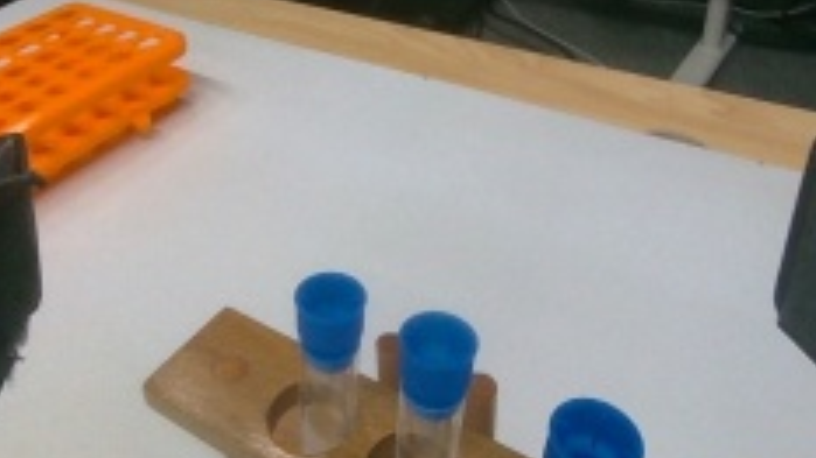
Drag the orange rack @ column 68, row 82 horizontally toward the nearest side edge of the frame. Which of its sides is at the front, right or left?
left
If the camera were level and pointing due south, would the orange rack @ column 68, row 82 be toward the east or west?
east
